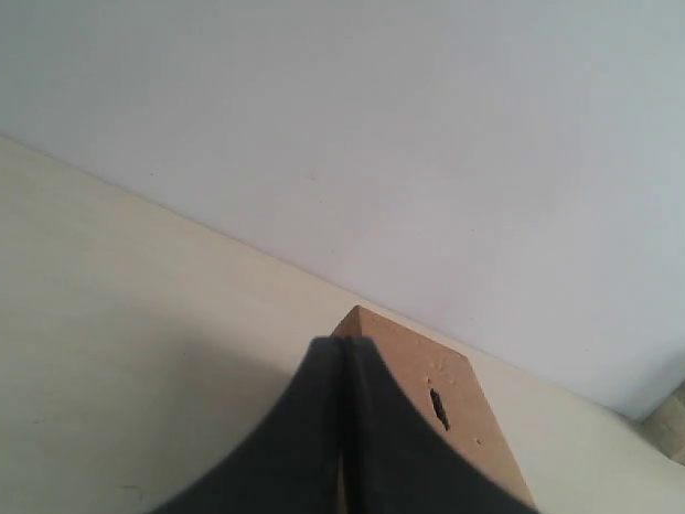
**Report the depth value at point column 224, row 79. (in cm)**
60.2 cm

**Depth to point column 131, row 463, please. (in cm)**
37.4 cm

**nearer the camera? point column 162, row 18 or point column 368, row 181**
Point column 162, row 18

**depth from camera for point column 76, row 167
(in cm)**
63.8 cm

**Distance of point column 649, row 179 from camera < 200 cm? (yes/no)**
Yes

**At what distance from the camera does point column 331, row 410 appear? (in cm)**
8.7 cm

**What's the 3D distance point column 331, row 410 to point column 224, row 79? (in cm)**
57.6 cm

